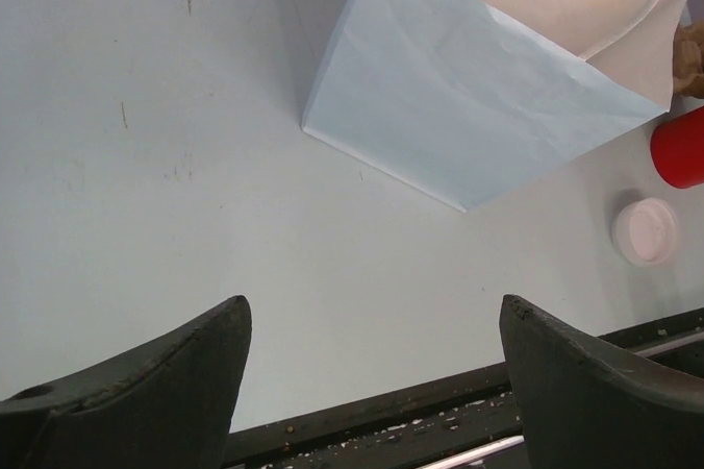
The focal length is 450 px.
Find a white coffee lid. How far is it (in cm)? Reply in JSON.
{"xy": [645, 226], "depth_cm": 60.1}
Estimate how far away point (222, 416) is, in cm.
12.2
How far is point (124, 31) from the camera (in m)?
0.437
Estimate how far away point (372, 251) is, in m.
0.491
